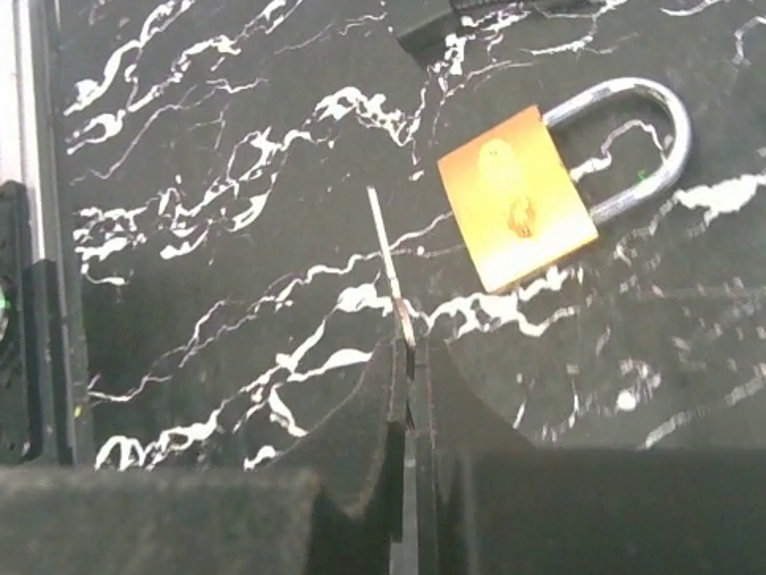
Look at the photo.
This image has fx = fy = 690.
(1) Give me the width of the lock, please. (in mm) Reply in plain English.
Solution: I'd estimate 57 millimetres.
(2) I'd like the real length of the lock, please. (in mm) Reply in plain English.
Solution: around 99 millimetres
